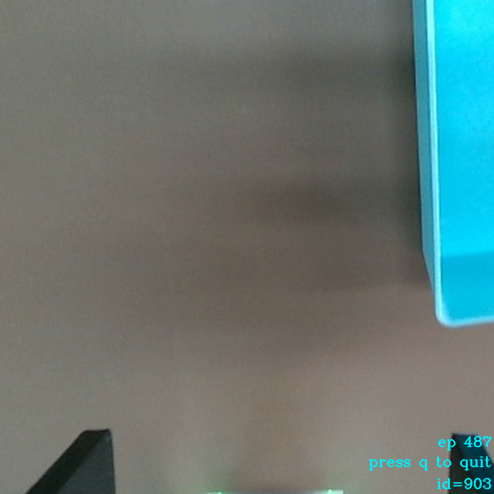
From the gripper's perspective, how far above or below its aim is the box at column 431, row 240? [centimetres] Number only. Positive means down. -2.6
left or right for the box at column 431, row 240 right
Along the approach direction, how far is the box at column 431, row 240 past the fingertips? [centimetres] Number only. 29.7
